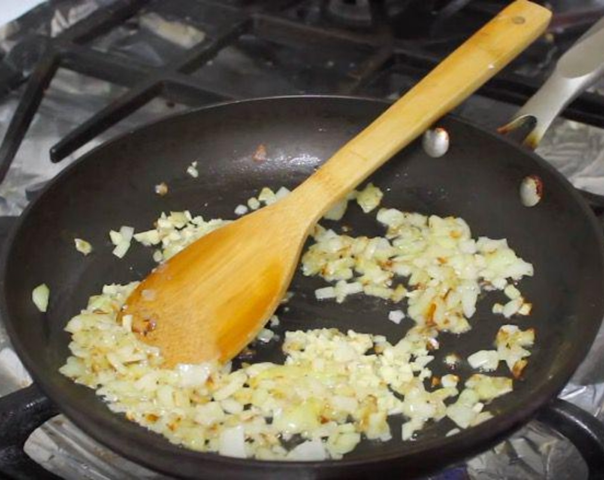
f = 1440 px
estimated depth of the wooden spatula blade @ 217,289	60.0 cm.
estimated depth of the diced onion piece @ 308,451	54.8 cm.
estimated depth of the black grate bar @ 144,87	70.6 cm.
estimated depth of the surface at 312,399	57.0 cm.
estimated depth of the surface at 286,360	59.2 cm.
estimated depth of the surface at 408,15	78.7 cm.
